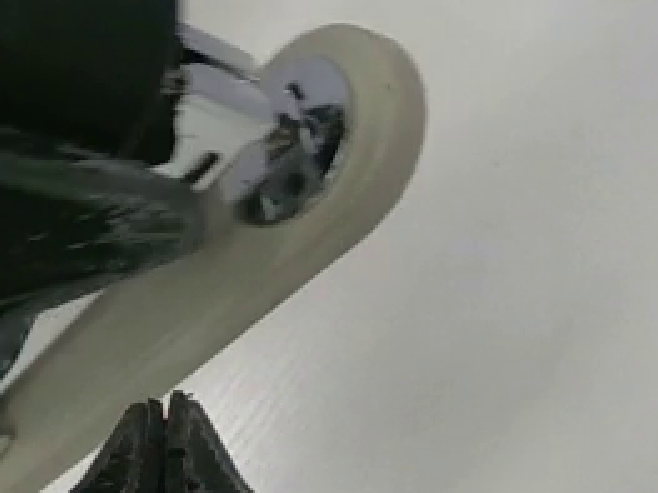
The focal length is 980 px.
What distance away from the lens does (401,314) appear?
1.129 ft

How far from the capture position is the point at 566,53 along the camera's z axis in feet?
1.20

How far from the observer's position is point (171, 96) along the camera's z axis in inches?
5.08

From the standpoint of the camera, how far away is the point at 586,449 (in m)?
0.31

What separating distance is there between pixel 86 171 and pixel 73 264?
1.6cm

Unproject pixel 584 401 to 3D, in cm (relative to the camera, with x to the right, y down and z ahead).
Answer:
(7.8, 4.8, 31.6)

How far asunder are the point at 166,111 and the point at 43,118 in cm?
1.8

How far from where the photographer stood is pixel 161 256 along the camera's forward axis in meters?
0.14

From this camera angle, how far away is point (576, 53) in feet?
1.20

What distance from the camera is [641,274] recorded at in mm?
327

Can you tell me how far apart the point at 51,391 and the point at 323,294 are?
191mm

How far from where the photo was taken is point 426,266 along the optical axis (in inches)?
13.74

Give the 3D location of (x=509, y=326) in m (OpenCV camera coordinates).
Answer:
(0.058, 0.027, 0.332)

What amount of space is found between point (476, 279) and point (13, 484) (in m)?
0.20

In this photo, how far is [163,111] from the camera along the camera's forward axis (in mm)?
129

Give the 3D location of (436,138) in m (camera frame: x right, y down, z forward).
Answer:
(0.038, -0.039, 0.368)

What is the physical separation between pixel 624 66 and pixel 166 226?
26.5 cm

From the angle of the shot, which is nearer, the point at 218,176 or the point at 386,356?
the point at 218,176

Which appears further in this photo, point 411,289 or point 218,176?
point 411,289

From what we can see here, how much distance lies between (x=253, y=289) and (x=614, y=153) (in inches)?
8.84
